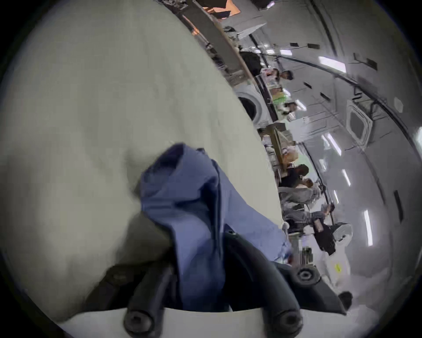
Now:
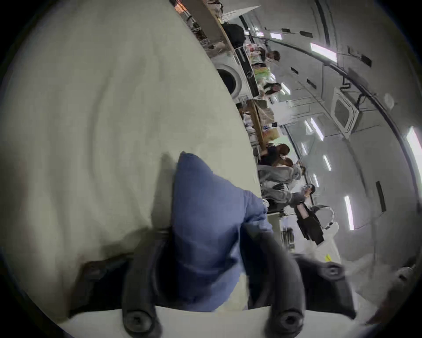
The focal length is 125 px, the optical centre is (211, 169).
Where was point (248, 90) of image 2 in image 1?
[268, 116]
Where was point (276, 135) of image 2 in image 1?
[295, 156]
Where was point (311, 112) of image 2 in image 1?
[328, 126]
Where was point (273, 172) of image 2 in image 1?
[293, 193]
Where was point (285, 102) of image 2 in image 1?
[302, 119]
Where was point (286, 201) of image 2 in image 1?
[306, 220]
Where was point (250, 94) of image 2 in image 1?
[270, 119]
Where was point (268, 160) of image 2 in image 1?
[288, 181]
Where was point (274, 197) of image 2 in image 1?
[295, 217]
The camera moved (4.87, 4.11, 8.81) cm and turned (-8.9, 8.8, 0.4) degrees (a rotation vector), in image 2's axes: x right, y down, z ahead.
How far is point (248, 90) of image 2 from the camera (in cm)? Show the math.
Same point in image 1: (268, 116)
Lens distortion: too large to triangulate
Estimated depth ≈ 109.1 cm
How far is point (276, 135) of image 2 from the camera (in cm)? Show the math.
Same point in image 1: (295, 156)
Lens distortion: too large to triangulate
Estimated depth ≈ 162.9 cm
